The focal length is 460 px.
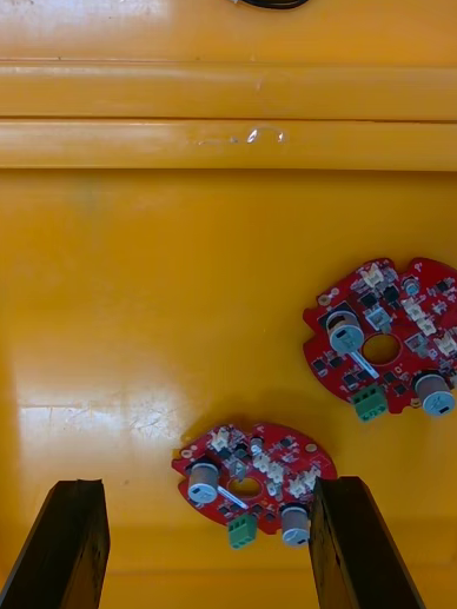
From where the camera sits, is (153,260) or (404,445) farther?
(404,445)

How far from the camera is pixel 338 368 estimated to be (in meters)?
0.252

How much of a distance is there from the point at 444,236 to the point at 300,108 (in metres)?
0.122

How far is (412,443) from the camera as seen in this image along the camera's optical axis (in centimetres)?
28.2

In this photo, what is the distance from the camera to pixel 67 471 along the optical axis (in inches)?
10.89

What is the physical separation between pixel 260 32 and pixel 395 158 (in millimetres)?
86

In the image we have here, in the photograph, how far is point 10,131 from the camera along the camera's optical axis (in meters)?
0.142

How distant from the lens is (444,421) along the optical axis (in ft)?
0.906

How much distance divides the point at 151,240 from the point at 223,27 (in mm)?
98

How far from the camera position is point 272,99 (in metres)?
0.142

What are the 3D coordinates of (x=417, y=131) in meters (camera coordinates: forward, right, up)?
(0.148, 0.061, 0.056)

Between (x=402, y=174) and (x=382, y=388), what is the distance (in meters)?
0.113

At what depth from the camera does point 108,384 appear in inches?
9.96

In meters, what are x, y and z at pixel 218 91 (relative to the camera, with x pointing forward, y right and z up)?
(0.141, -0.003, 0.067)

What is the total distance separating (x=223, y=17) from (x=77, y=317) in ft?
0.510

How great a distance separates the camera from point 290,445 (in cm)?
25.8

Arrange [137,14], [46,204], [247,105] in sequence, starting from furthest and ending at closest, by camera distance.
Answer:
[46,204]
[137,14]
[247,105]

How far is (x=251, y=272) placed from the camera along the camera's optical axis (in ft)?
0.756

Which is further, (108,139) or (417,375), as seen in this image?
(417,375)

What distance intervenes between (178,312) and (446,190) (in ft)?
0.469

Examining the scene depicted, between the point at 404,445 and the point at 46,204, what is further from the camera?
the point at 404,445

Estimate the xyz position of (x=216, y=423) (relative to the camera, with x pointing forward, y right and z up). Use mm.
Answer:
(268, -7, -67)

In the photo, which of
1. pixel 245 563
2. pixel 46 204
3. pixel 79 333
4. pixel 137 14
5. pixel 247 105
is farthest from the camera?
pixel 245 563
